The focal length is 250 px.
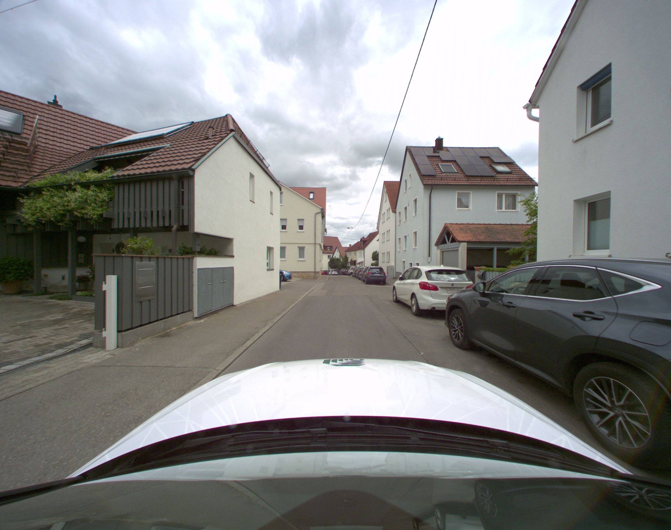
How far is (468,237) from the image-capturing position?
13579 mm

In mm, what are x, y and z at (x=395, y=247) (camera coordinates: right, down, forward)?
(6295, -1868, 28728)

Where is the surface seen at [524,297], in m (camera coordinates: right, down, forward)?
(2.30, 0.42, 3.14)

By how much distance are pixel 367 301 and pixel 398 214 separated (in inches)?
735

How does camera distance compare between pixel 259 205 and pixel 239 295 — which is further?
pixel 259 205

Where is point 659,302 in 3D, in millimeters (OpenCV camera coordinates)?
(2453, 299, 1926)

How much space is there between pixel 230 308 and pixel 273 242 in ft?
17.8

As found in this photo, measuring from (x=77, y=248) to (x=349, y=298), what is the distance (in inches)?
456

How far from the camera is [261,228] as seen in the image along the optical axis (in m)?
11.1

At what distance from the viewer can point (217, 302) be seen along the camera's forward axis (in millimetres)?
7406

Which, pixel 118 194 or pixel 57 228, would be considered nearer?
pixel 118 194

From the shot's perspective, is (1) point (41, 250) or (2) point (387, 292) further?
(2) point (387, 292)

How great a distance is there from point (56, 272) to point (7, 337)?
735 cm

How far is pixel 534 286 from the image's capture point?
3114mm

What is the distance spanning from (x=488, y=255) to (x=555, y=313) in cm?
1568

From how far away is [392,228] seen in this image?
29868 millimetres

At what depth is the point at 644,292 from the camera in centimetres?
203

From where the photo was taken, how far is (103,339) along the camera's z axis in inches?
174

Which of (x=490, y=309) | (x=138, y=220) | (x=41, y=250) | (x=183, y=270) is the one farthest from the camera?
(x=41, y=250)

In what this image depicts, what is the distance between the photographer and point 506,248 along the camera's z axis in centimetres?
1358

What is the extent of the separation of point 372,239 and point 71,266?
170 ft

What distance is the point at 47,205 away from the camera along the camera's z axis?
784 centimetres

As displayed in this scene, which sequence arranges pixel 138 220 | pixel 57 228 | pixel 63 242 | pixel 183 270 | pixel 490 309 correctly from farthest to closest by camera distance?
1. pixel 63 242
2. pixel 57 228
3. pixel 138 220
4. pixel 183 270
5. pixel 490 309
